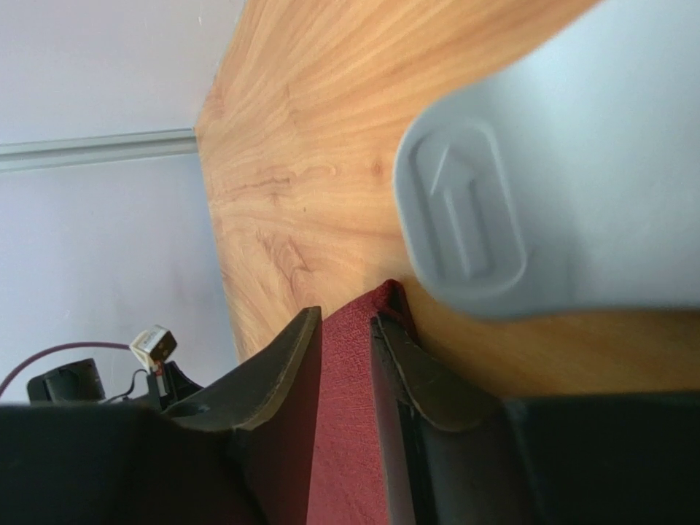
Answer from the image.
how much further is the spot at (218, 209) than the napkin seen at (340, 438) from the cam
38.4 cm
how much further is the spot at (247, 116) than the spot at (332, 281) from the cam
9.9 cm
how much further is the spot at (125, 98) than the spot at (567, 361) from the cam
35.4 cm
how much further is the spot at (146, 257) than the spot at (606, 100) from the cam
62.4 cm
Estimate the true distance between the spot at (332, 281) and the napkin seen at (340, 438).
6.2 cm
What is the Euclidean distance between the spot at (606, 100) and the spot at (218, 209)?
54.2 cm
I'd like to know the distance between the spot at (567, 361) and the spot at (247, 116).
25.8 cm
